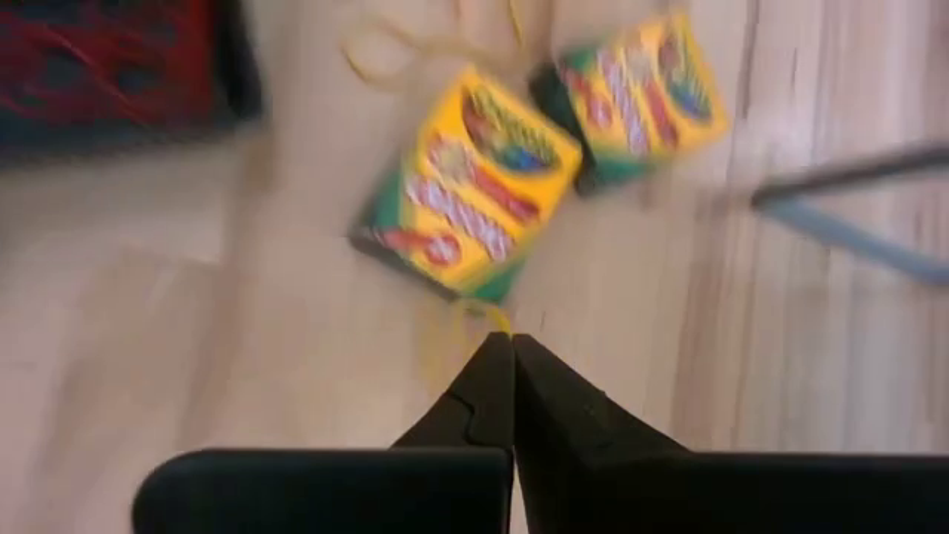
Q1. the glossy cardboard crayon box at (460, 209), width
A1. 2.9 inches.

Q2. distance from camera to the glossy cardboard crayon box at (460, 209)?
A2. 8.6 inches.

